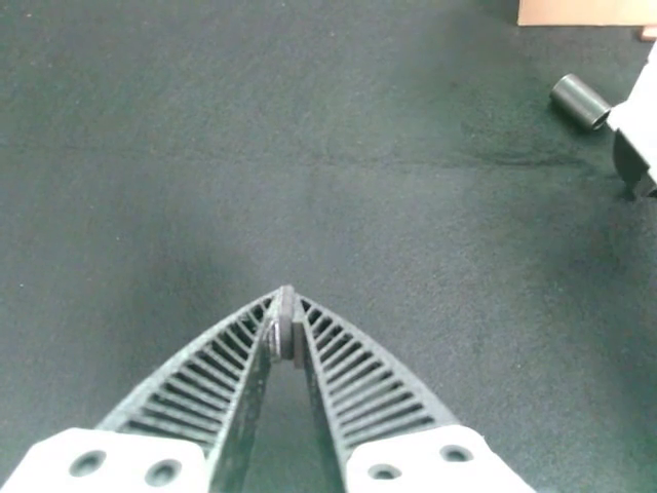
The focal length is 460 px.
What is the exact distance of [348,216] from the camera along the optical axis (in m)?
0.288

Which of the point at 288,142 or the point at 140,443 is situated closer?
the point at 140,443

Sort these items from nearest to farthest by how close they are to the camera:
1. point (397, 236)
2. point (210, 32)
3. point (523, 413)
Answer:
1. point (523, 413)
2. point (397, 236)
3. point (210, 32)

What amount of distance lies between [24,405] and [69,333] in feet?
0.161

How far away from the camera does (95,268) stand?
314 mm

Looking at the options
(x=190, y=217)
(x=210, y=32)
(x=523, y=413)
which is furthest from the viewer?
(x=210, y=32)

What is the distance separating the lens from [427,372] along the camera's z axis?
24.4cm

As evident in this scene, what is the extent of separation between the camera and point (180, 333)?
11.11 inches

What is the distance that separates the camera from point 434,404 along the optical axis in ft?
0.290

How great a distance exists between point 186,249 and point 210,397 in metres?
0.226

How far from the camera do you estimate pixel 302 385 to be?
10.03 inches

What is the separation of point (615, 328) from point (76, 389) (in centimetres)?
30.4

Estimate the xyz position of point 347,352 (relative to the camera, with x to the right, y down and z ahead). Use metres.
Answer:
(0.004, 0.024, 0.106)

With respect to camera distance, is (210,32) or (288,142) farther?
(210,32)

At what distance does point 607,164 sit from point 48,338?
1.171 ft

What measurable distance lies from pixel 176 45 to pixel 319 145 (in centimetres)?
16.7

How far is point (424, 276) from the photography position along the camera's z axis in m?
0.263

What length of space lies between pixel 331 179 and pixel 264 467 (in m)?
0.173

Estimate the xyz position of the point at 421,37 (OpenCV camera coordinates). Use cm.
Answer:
(6.5, -14.7, 32.9)

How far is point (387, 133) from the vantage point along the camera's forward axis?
0.305 meters

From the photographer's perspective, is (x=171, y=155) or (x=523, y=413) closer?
(x=523, y=413)

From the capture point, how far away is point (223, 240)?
0.300m

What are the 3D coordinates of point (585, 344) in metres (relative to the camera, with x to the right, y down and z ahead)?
(0.128, 0.049, 0.233)
